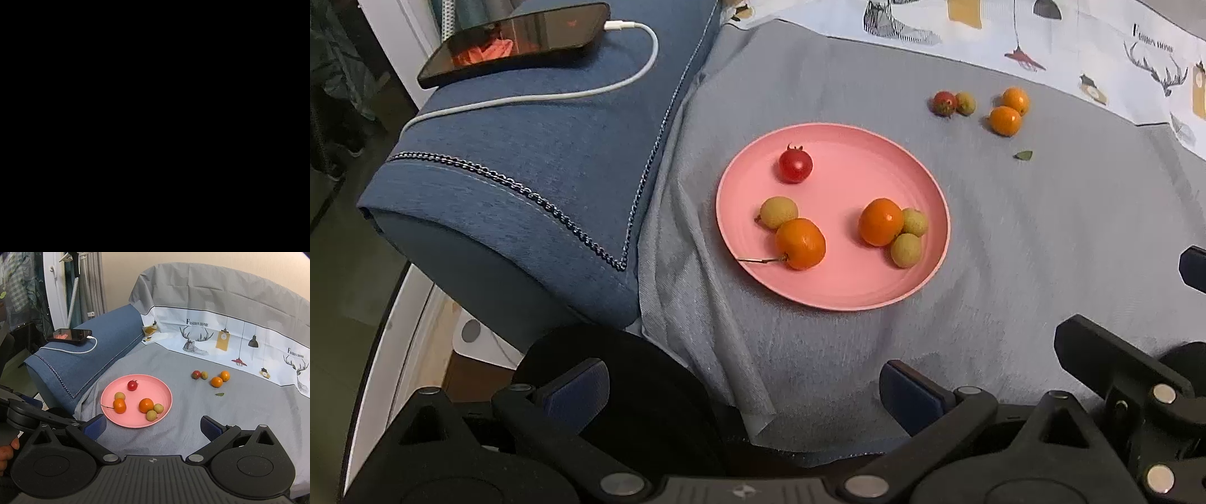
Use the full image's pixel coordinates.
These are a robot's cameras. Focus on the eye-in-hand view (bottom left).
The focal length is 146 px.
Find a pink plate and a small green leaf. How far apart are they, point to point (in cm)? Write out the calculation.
Pink plate: at (124, 420), depth ≈ 36.0 cm
Small green leaf: at (219, 394), depth ≈ 44.1 cm
Difference across the image ≈ 29.7 cm
Depth difference = 44.1 − 36.0 = 8.1 cm
Total distance = √(difference across the image² + depth difference²) = √(29.7² + 8.1²) = 30.8 cm
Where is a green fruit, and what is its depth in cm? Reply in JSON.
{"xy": [205, 374], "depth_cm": 49.4}
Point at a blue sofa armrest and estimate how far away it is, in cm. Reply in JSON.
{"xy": [81, 360], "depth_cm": 37.5}
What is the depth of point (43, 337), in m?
1.520
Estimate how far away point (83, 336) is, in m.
0.382
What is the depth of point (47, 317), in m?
1.413
